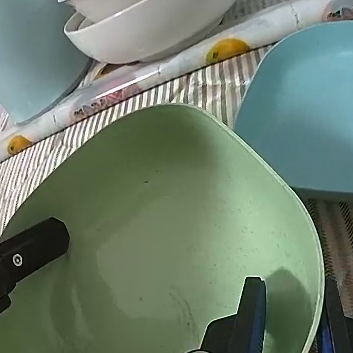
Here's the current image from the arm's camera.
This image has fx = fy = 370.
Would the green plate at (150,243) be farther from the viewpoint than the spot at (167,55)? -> nope
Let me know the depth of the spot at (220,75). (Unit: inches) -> I'd estimate 11.7 in.
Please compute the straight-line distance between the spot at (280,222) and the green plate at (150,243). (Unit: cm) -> I get 6.8 cm.
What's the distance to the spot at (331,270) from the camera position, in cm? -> Its depth is about 16.5 cm.
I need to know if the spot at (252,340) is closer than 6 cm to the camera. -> nope
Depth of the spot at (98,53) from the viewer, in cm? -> 32.6 cm or so.
